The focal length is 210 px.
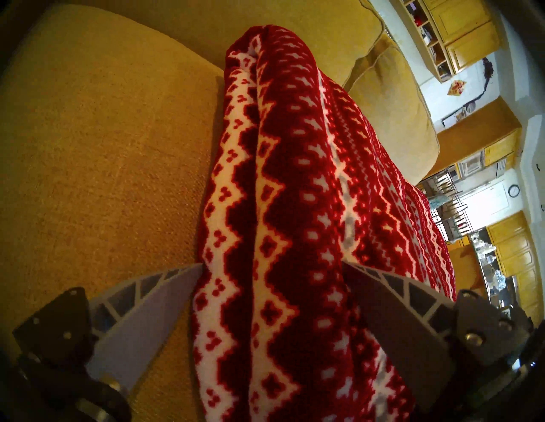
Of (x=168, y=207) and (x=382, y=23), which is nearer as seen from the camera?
(x=168, y=207)

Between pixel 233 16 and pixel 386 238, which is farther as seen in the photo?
pixel 233 16

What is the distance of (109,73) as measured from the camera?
0.400 feet

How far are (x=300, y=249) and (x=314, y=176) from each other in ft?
0.108

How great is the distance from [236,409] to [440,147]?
408.1 centimetres

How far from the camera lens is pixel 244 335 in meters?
0.090

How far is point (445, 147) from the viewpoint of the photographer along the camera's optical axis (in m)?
2.864

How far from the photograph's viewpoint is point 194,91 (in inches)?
6.84

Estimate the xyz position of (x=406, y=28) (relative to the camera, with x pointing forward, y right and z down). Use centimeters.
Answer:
(154.8, 130.2, -175.5)

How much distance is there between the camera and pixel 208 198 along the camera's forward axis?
0.412 feet

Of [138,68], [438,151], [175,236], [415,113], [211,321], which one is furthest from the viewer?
[438,151]

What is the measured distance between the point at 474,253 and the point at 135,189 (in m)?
4.458

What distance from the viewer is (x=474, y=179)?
321.4 centimetres

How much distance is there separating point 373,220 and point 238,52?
0.634ft

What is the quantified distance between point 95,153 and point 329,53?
40.5 cm

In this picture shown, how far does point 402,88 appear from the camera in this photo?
46.2cm

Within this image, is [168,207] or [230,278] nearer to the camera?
[230,278]

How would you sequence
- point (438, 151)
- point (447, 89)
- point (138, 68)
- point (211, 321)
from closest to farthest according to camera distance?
point (211, 321) → point (138, 68) → point (438, 151) → point (447, 89)

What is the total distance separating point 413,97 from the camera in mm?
506

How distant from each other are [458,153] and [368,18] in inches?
141.77

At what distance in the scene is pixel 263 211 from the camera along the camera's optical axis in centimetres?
9.1

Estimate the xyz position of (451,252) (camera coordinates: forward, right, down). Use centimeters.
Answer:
(318.2, 314.0, 74.7)

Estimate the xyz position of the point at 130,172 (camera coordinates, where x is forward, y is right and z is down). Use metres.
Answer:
(0.112, -0.082, -0.022)
